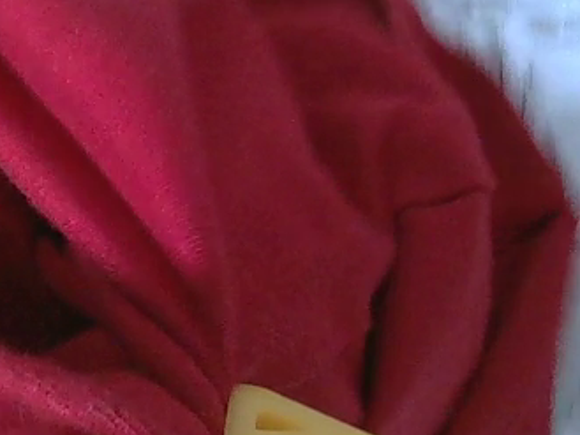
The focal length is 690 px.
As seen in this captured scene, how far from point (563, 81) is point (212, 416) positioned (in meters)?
0.19

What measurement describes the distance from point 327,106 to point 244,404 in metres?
0.14

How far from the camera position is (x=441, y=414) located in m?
0.19

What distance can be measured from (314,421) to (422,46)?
0.581 feet

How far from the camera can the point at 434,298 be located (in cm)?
19.3

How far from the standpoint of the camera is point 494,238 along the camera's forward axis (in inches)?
8.61

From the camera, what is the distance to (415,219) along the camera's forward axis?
0.672 feet

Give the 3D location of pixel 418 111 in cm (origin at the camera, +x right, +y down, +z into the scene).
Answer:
(3.8, -3.2, 21.3)

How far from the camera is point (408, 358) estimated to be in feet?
0.60

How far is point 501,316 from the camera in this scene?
0.21 m

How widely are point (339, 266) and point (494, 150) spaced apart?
0.246ft

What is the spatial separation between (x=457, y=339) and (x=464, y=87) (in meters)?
0.09

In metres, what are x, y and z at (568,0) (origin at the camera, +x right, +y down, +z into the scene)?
(0.093, -0.073, 0.239)

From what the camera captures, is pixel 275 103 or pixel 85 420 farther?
pixel 275 103

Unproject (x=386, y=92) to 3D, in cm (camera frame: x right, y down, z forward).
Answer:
(3.0, -3.9, 21.9)

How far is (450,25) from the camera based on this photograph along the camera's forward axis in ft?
0.81

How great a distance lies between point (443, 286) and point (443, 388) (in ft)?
0.09

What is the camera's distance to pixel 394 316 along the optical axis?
190 millimetres

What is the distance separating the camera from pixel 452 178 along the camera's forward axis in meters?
0.21
